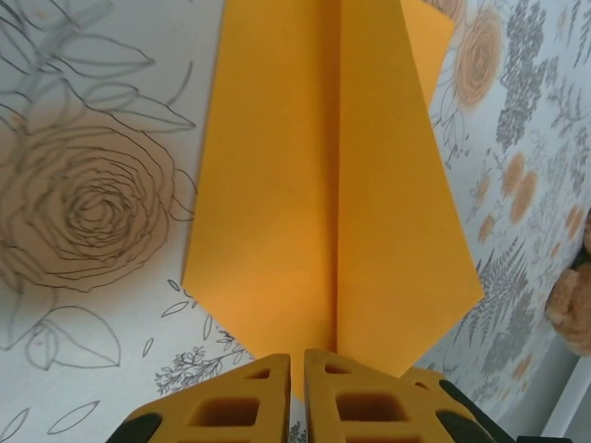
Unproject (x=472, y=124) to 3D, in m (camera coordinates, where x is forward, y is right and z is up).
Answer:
(0.195, 0.088, 0.048)

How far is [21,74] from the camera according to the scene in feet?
0.233

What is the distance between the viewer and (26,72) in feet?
0.234

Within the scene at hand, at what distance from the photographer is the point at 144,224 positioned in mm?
97

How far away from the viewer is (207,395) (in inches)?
2.75

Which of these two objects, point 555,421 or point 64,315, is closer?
point 64,315

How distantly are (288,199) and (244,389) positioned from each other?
6.5 centimetres

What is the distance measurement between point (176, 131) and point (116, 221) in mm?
26

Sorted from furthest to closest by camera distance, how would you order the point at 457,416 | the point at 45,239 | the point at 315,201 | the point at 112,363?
1. the point at 315,201
2. the point at 112,363
3. the point at 45,239
4. the point at 457,416

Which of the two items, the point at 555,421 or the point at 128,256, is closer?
the point at 128,256

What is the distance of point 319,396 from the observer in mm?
69

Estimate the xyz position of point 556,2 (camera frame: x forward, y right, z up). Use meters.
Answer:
(0.212, 0.141, 0.118)

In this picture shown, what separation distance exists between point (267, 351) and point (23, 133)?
0.103 metres

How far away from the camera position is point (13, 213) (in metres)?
0.077

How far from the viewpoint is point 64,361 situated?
0.310ft

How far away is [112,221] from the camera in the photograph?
0.091 metres

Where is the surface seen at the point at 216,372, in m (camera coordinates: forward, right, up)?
(0.132, -0.027, -0.052)

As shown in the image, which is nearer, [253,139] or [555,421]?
[253,139]

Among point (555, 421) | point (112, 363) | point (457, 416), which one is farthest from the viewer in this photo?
point (555, 421)

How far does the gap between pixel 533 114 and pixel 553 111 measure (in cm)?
3.5

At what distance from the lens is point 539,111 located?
0.821ft

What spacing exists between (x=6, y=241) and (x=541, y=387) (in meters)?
0.815

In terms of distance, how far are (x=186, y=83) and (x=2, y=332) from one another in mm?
69
